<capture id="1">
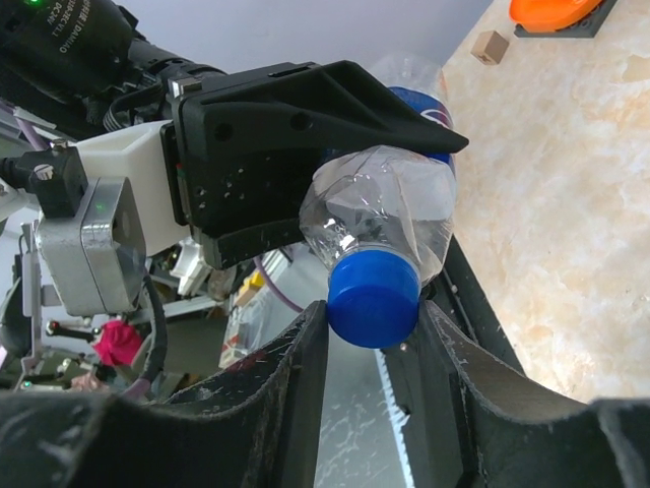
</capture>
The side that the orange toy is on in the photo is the right.
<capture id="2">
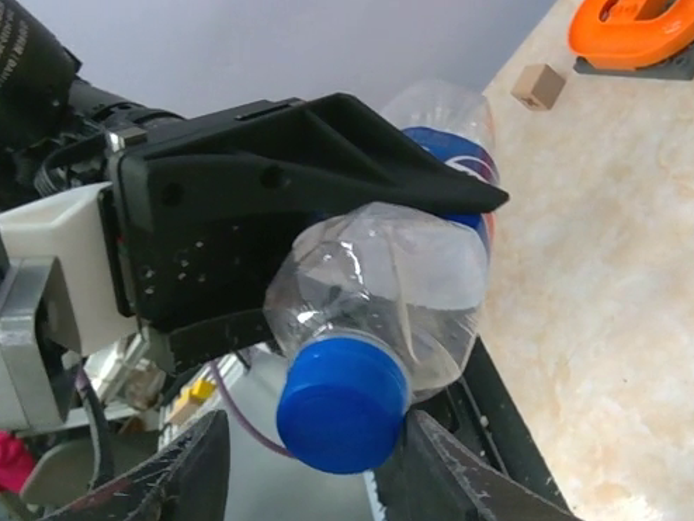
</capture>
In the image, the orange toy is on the right.
